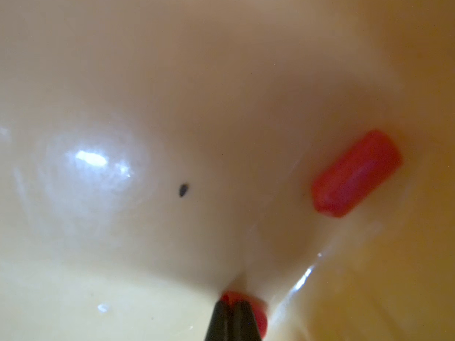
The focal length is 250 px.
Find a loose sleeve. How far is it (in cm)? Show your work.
Position in the image: (355, 173)
Endpoints: (338, 157), (370, 193)
Span in pixels = √((370 − 338)² + (193 − 157)²) = 48 px
Actual span ≈ 1.5 cm
Distance from the camera = focal length × actual span ÷ span in pixels = 250 × 1.5 ÷ 48 = 7.8 cm
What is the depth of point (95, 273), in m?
0.083
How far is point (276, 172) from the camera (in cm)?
7.8
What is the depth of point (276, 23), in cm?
6.3
